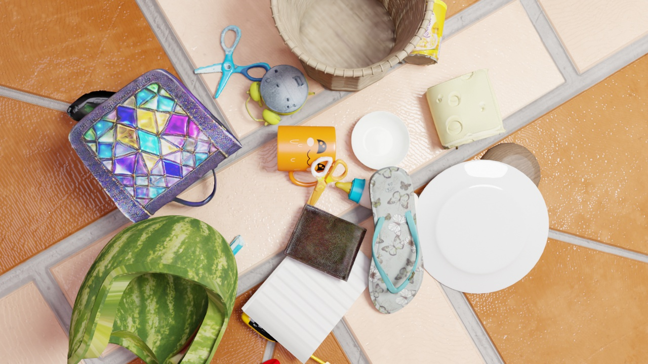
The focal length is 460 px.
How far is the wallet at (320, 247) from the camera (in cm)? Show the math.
Edge pixels: (293, 230), (356, 257)
Actual size across the view ≈ 11.9 cm
Size in pixels = √((356 - 293)² + (257 - 230)²) = 69 px
Distance = focal length · actual size / size in pixels = 460 · 11.9 / 69 = 79.3 cm
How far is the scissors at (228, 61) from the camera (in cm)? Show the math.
Edge pixels: (221, 31), (260, 80)
Actual size across the view ≈ 11.1 cm
Size in pixels = √((260 - 221)² + (80 - 31)²) = 63 px
Distance = focal length · actual size / size in pixels = 460 · 11.1 / 63 = 81.0 cm
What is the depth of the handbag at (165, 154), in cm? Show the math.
Edge pixels: (86, 94), (172, 201)
Actual size across the view ≈ 22.2 cm
Size in pixels = √((172 - 86)² + (201 - 94)²) = 137 px
Distance = focal length · actual size / size in pixels = 460 · 22.2 / 137 = 74.5 cm
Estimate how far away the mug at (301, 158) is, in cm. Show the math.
Edge pixels: (306, 126), (306, 187)
Actual size across the view ≈ 10.6 cm
Size in pixels = 187 - 126 = 61 px
Distance = focal length · actual size / size in pixels = 460 · 10.6 / 61 = 79.9 cm
